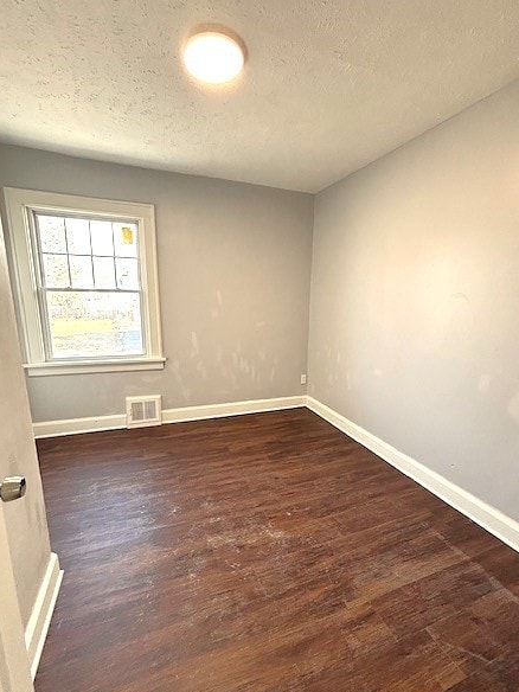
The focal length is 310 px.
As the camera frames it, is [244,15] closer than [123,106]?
Yes

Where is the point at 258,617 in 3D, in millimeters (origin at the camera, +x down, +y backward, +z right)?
(1191, -1321, -2)

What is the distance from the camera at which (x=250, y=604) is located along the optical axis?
1.38 metres

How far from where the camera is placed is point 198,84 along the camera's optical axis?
5.94ft

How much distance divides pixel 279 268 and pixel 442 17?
2353 mm

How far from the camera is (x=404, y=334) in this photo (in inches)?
98.2

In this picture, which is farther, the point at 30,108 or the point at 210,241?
the point at 210,241

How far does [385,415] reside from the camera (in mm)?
2697

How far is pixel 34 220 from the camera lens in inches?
112

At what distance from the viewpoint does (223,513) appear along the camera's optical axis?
1.98 m

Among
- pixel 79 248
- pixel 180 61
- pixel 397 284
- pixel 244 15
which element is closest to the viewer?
pixel 244 15

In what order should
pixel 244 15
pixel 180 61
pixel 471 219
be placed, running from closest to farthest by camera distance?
pixel 244 15
pixel 180 61
pixel 471 219

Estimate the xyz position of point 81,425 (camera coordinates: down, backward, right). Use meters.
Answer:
(0.81, -3.13, -1.78)

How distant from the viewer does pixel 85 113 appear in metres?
2.13

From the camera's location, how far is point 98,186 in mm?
2921

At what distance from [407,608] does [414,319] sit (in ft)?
5.95

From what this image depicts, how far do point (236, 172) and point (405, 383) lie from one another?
2.48 m

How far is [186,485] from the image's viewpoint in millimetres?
2285

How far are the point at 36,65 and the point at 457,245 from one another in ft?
8.52

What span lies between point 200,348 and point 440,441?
7.85 feet

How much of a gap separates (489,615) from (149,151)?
3.64 meters

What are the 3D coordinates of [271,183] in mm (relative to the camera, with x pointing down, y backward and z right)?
(-1683, -3342, 131)

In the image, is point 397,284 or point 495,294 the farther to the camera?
point 397,284
